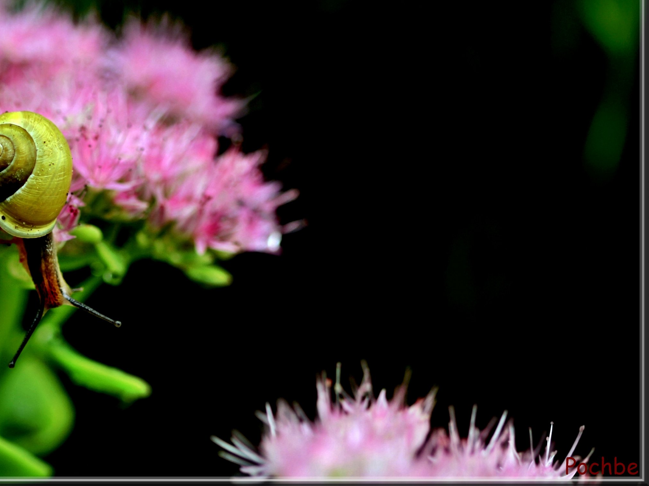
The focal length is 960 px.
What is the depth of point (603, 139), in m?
0.193
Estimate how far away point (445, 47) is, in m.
0.208
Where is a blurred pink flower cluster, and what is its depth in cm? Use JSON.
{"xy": [63, 80], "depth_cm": 18.0}
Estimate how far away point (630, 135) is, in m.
0.193
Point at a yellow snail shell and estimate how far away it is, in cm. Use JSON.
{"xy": [19, 172], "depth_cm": 14.1}
